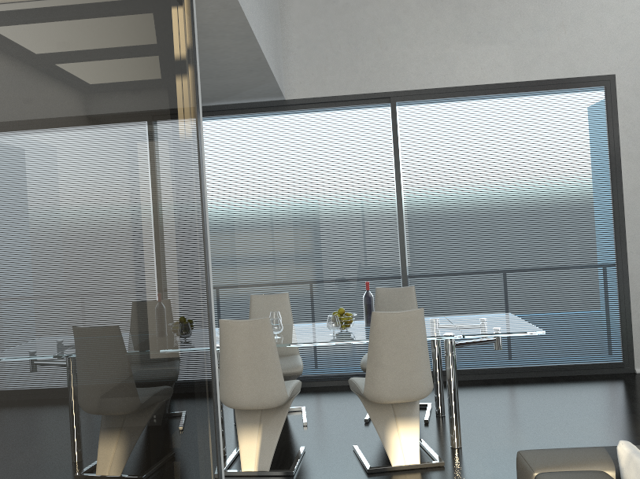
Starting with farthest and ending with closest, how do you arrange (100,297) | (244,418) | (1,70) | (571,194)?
(571,194) > (244,418) > (100,297) > (1,70)

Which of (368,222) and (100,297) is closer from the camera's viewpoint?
(100,297)

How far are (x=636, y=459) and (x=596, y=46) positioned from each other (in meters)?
5.18

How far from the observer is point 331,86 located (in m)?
6.50

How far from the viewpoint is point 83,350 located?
65.3 inches

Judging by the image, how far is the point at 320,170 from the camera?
21.4ft

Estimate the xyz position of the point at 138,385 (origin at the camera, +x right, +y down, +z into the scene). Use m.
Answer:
(-0.54, 0.43, 2.07)

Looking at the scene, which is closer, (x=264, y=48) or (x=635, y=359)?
(x=264, y=48)

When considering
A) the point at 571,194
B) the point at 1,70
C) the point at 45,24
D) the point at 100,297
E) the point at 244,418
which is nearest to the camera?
the point at 1,70

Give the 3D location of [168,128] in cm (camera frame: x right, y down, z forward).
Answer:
(-57, -42, 261)

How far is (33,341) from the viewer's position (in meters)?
1.40

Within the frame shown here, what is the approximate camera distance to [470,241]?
21.2ft

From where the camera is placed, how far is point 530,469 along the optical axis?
7.56ft

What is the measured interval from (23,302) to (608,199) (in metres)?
6.00

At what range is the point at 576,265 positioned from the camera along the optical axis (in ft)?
21.1

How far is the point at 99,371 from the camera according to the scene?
1.76m

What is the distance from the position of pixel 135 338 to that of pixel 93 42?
2.81 feet

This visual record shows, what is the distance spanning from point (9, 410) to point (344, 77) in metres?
5.57

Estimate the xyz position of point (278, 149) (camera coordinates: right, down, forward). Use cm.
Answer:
(-39, -84, 652)

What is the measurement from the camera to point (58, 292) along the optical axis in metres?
1.54

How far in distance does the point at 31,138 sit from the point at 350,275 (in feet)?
17.0

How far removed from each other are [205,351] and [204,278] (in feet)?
1.07

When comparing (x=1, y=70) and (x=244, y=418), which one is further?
(x=244, y=418)
